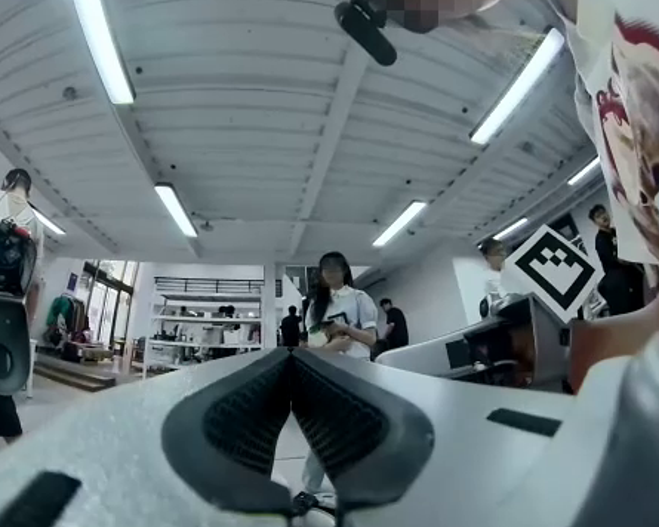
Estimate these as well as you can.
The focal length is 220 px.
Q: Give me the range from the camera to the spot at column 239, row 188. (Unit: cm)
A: That's 264.2 centimeters.
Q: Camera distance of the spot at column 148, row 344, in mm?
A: About 2882 millimeters.
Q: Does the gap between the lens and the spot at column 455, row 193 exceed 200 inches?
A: No
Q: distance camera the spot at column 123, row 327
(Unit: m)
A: 4.262 meters.
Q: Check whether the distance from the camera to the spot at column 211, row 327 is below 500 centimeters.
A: Yes
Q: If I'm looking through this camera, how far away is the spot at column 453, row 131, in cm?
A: Around 218.6 centimeters.
